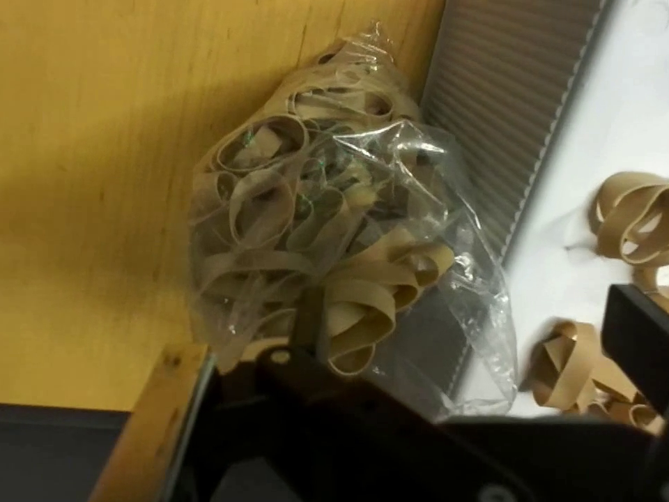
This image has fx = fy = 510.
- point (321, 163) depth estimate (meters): 0.230
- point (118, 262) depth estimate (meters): 0.389
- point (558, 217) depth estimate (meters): 0.229
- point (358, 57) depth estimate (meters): 0.325
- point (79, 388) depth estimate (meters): 0.435
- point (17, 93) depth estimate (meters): 0.329
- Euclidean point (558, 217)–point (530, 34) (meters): 0.090
